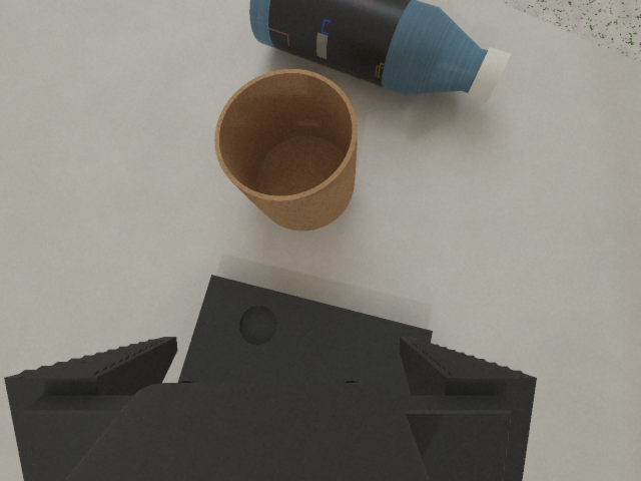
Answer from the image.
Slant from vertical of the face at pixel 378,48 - 40 degrees
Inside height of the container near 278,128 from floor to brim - 6.4 cm
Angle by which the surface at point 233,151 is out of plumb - 1 degree
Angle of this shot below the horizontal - 76 degrees
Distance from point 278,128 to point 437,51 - 10.8 cm
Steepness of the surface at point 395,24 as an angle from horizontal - 18 degrees
